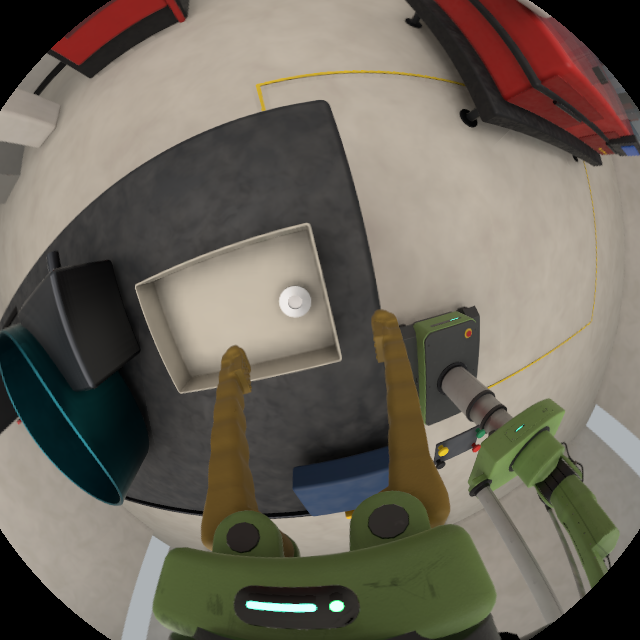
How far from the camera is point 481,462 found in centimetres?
51.8

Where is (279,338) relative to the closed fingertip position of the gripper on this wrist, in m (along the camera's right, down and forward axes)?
(-0.052, 0.010, 0.165)

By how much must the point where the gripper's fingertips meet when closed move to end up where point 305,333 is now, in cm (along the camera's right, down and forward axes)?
(-1.3, 0.3, 16.5)

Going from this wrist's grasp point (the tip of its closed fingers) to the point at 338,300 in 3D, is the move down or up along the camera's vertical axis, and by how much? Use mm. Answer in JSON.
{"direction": "up", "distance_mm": 45}

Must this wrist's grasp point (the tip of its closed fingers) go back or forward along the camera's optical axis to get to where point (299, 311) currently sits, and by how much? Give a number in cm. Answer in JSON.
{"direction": "forward", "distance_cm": 14.3}

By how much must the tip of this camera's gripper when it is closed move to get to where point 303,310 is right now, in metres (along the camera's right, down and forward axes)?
(-0.014, -0.030, 0.143)

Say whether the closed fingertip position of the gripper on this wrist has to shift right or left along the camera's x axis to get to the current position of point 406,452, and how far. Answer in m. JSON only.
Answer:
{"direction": "right", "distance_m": 0.033}

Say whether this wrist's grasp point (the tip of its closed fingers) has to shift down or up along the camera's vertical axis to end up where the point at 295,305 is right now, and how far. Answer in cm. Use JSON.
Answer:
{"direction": "up", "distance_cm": 3.7}

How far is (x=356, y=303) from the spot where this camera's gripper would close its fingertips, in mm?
175

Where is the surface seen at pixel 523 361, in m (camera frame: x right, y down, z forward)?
(1.686, 0.344, 1.362)

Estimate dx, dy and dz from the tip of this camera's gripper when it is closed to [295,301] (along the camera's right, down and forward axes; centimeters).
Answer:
(-2.5, -4.3, 14.4)

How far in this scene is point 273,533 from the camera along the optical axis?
0.037 m

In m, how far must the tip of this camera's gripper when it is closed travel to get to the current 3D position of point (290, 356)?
0.180

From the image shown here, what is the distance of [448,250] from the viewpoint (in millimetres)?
1073

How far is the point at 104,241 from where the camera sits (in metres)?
0.266

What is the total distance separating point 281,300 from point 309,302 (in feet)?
0.126

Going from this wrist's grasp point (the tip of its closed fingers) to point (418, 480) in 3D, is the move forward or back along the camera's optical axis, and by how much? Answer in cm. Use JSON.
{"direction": "back", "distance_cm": 12.7}

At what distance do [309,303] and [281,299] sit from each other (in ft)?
0.127

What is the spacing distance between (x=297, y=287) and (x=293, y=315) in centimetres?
4.0

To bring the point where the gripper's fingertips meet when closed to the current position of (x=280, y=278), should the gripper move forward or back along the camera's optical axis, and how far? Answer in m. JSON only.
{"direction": "forward", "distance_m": 0.139}
